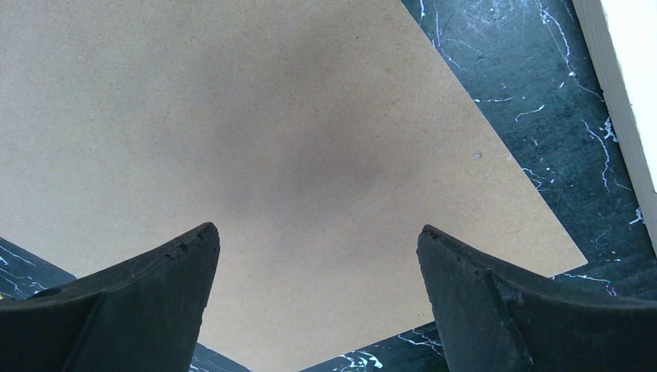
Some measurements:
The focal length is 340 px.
the spot at (311, 232) depth value	21.5 centimetres.
the spot at (356, 308) depth value	26.0 centimetres.
the spot at (558, 198) or the spot at (185, 253) nearer camera	The spot at (185, 253).
farther from viewpoint the spot at (446, 54) vs the spot at (84, 328)	The spot at (446, 54).
distance camera to the spot at (38, 237)	24.5 centimetres.
